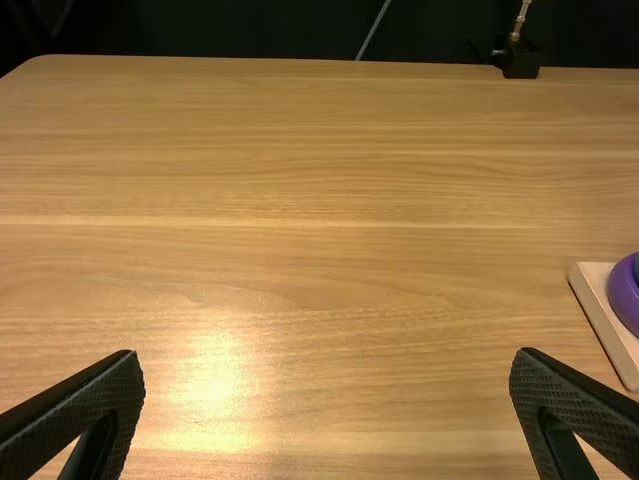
range to point x=399, y=455 (inches) ... 7.5
point x=422, y=23 camera range (inches) ... 23.6
estimated depth of point x=261, y=73 (inches) ... 20.6
point x=566, y=18 distance to camera (inches) ... 23.2
point x=302, y=208 observed depth (inches) ... 12.8
d(point x=302, y=208, point x=399, y=455) (inches) ... 7.7
which farther point x=233, y=194 or point x=567, y=160 ... point x=567, y=160
distance from point x=566, y=18 to point x=567, y=160 (inches) ... 13.8
